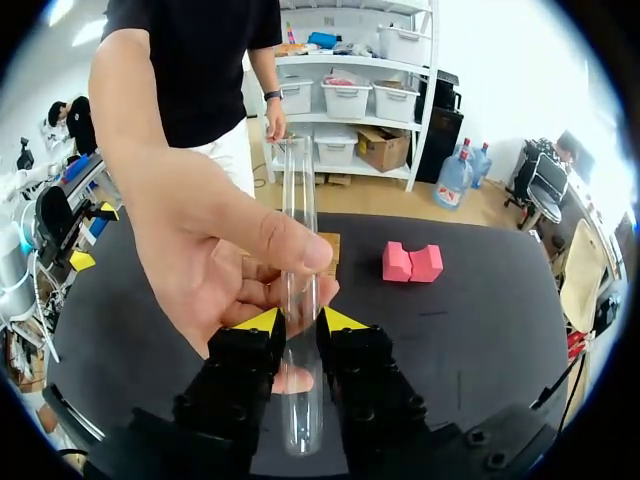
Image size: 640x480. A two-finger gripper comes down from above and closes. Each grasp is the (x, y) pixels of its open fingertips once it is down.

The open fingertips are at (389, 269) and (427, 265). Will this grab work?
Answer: No

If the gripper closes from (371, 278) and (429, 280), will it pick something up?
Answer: No

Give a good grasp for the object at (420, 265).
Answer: [[407, 249], [410, 286]]

